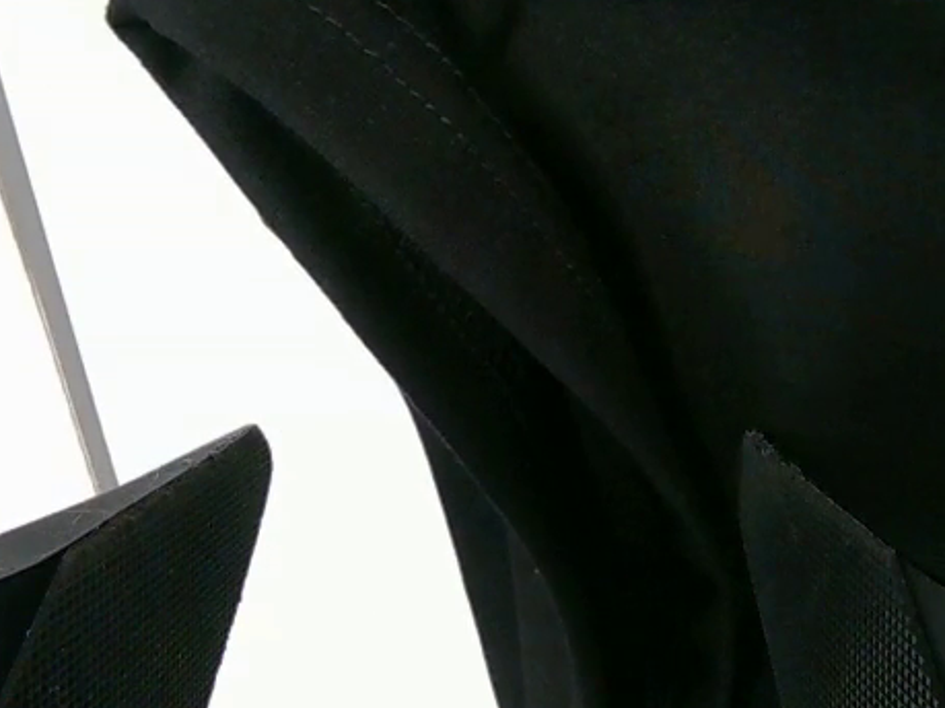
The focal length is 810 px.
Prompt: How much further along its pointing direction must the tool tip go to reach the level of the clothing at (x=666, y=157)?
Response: 32 mm

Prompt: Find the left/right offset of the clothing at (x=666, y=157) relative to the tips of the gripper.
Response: Right: 29 mm

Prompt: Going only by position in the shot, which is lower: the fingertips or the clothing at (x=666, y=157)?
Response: The fingertips

